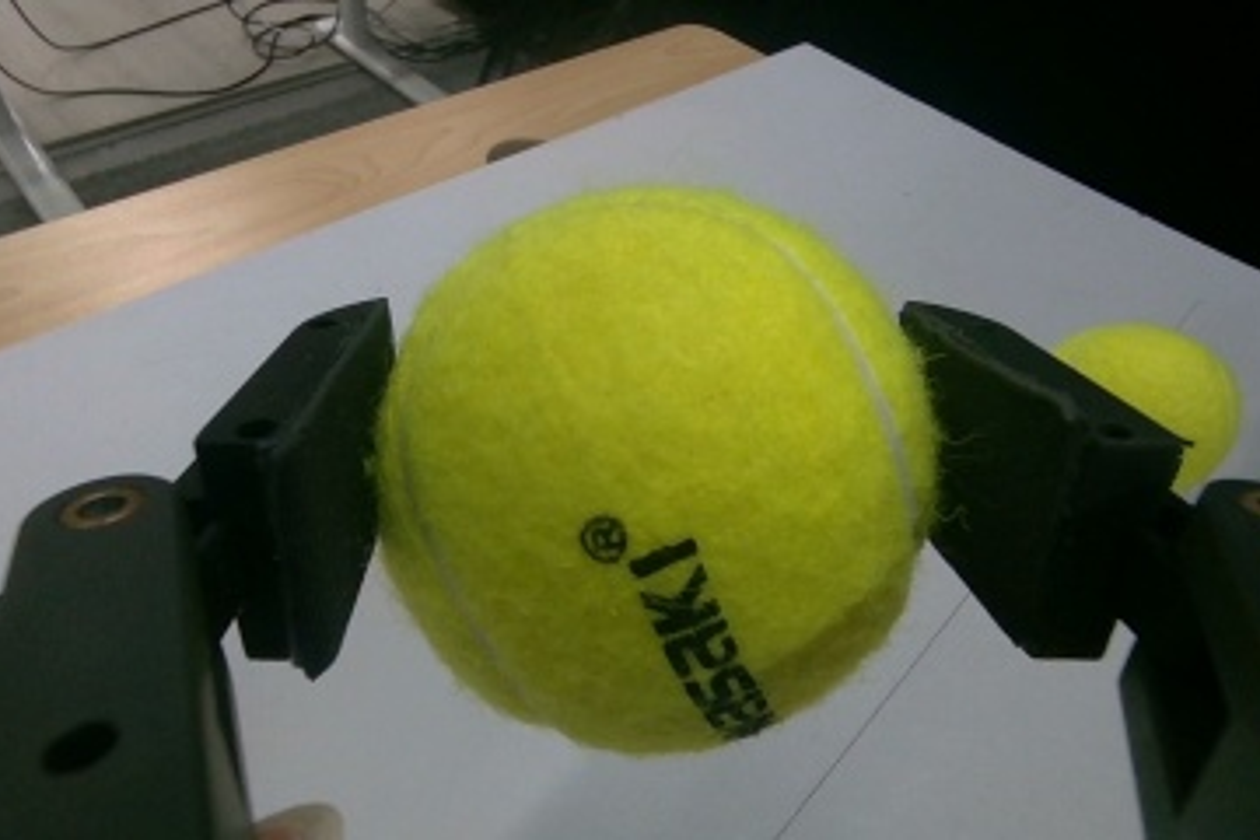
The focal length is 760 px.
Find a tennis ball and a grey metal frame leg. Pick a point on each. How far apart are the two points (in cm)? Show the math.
Tennis ball: pixel (1149, 362), depth ~ 25.8 cm
Grey metal frame leg: pixel (47, 190), depth ~ 130.6 cm
Gap across the image ~ 120.0 cm
Depth gap = 130.6 - 25.8 = 104.8 cm
Total distance = sqrt(gap across the image**2 + depth gap**2) = sqrt(120.0**2 + 104.8**2) = 159.3 cm
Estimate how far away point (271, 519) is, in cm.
7.6
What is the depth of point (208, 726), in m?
0.053
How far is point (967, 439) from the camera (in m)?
0.094
